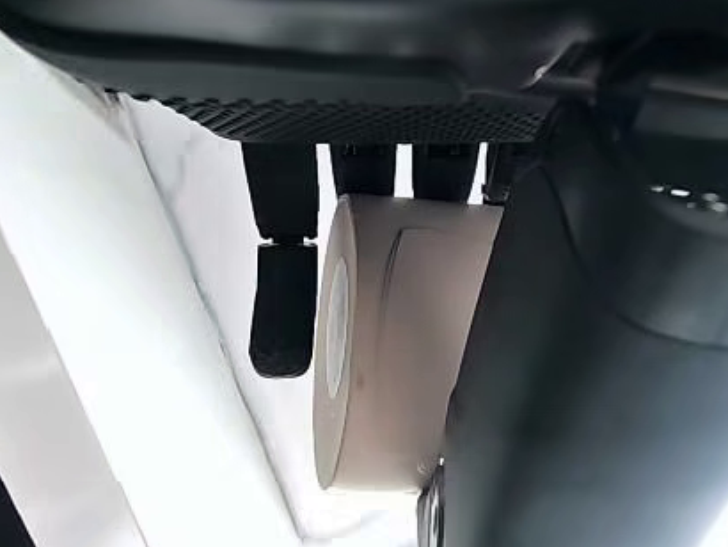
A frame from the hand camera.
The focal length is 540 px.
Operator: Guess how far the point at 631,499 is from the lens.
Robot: around 6.9 centimeters
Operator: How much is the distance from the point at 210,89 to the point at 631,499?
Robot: around 7.4 centimeters
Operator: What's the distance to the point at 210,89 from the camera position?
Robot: around 6.4 centimeters
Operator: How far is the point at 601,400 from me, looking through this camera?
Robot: around 6.4 centimeters
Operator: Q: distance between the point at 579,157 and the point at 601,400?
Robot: around 3.0 centimeters
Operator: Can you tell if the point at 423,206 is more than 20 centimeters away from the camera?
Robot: nope
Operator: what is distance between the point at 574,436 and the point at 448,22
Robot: around 5.1 centimeters
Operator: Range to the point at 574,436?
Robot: around 6.7 centimeters
